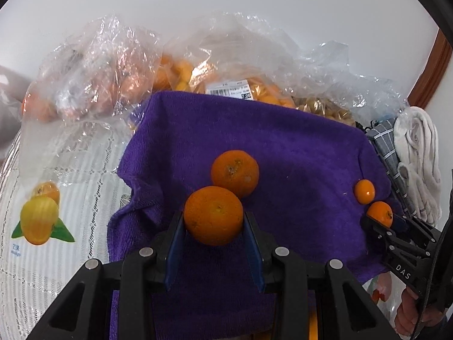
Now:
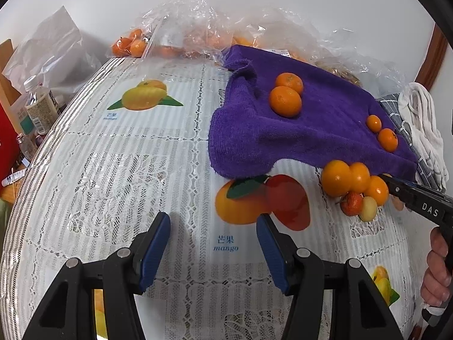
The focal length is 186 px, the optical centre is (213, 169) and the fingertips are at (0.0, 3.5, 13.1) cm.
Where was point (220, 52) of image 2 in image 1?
[137, 106]
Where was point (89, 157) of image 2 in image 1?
[15, 303]
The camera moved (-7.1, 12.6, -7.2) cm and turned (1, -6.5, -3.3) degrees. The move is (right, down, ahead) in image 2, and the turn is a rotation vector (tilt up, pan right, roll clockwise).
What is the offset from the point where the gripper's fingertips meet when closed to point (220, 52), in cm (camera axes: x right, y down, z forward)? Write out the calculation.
Same point in image 1: (137, 106)
Lens distortion: too large to triangulate
Depth ≈ 25.6 cm
Right of the camera ≈ 1.2 cm
Down from the camera ≈ -18.9 cm
From the fingertips = (right, down, depth) - fingertips = (1.2, -18.9, 25.6) - (0.0, 3.5, 13.1) = (1.2, -22.4, 12.5) cm
If I closed now, would that point be between the fingertips? no
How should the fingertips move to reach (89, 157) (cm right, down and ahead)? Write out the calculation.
Same point in image 1: (15, 303)
Lens distortion: too large to triangulate
Depth ≈ 14.2 cm
Right of the camera ≈ -11.4 cm
Down from the camera ≈ -1.1 cm
From the fingertips = (right, down, depth) - fingertips = (-11.4, -1.1, 14.2) - (0.0, 3.5, 13.1) = (-11.4, -4.6, 1.1) cm
If I closed now, would that point be between the fingertips? no
